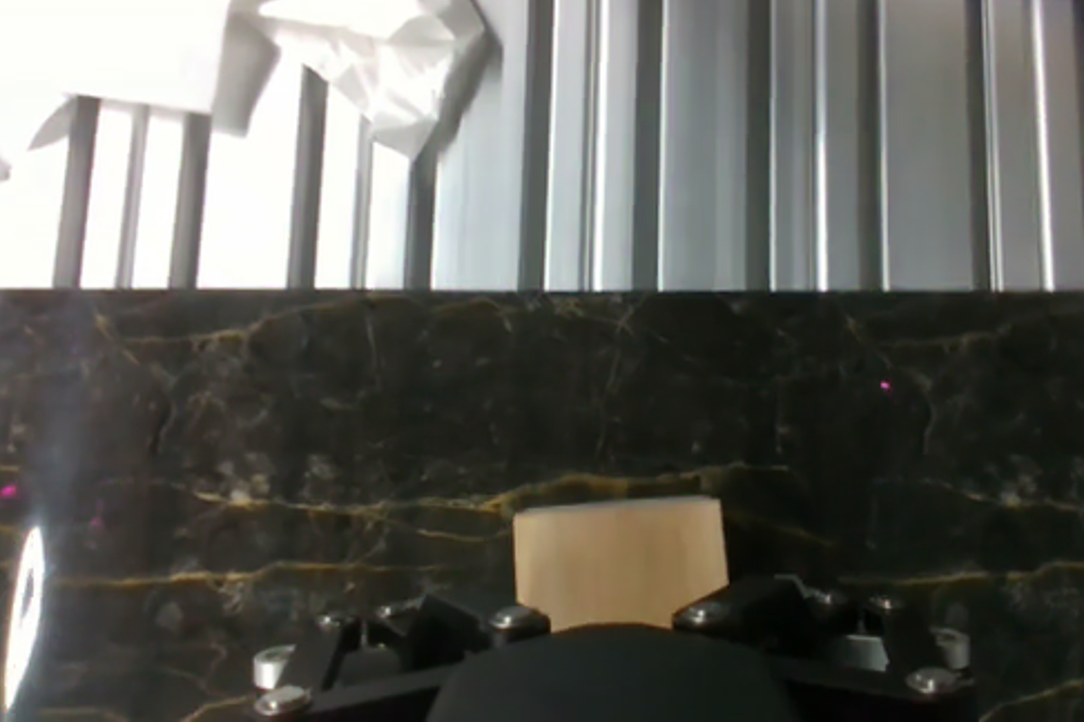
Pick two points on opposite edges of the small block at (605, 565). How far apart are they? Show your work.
True size ≈ 5.9 cm
Endpoints: (516, 571), (725, 557)
Apparent size = √((725 - 516)² + (571 - 557)²) = 209 px
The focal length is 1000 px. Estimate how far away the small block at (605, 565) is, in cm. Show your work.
Depth = focal length × true size / apparent size = 1000 × 5.9 / 209 = 28.2 cm
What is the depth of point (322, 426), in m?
0.344
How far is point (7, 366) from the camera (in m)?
0.345
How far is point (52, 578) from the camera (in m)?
0.334
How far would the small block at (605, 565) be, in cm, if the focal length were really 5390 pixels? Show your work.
Depth = focal length × true size / apparent size = 5390 × 5.9 / 209 = 152.2 cm
